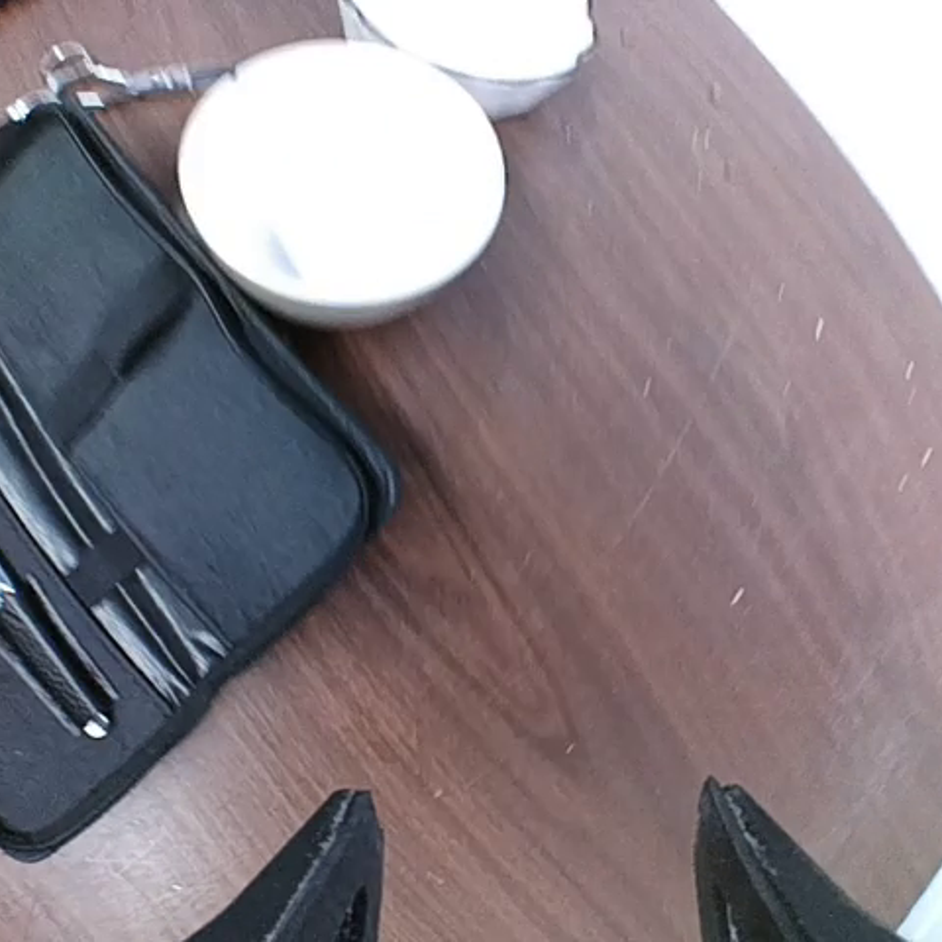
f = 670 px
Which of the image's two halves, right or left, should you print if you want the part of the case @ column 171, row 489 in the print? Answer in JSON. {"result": "left"}
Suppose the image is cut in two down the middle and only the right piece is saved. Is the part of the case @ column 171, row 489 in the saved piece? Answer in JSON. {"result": "no"}
